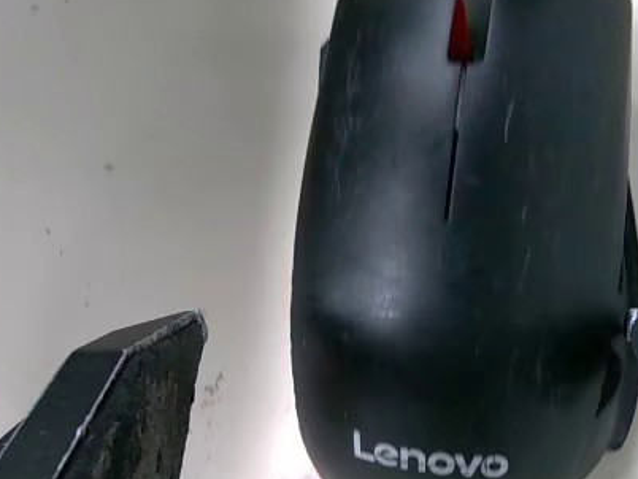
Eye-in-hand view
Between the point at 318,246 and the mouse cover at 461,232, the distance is 0.028 m.
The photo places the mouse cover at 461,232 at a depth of 0.103 m.
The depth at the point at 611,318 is 0.106 m.
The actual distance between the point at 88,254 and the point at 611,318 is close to 0.127 m.
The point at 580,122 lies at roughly 0.110 m from the camera.
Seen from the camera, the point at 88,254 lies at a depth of 0.165 m.
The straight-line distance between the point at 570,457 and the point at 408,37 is 0.081 m.
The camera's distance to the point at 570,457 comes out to 0.102 m.
